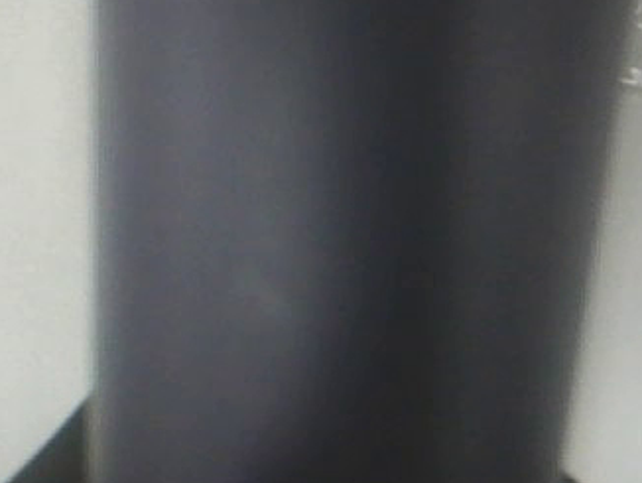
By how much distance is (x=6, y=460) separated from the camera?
0.199m

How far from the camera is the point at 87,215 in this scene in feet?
0.590

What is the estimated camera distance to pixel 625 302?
17.7 centimetres

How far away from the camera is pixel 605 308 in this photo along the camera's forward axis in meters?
0.178

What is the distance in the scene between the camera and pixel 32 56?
0.170 m

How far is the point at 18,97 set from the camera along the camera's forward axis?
173mm

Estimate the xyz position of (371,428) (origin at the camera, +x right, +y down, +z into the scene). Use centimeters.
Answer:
(0.3, 1.2, 6.6)

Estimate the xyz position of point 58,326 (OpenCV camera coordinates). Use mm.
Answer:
(-50, 16, 188)

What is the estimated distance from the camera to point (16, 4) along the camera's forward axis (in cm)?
16.8

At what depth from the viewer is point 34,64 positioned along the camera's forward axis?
17.1 cm

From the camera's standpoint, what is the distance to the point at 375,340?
64mm
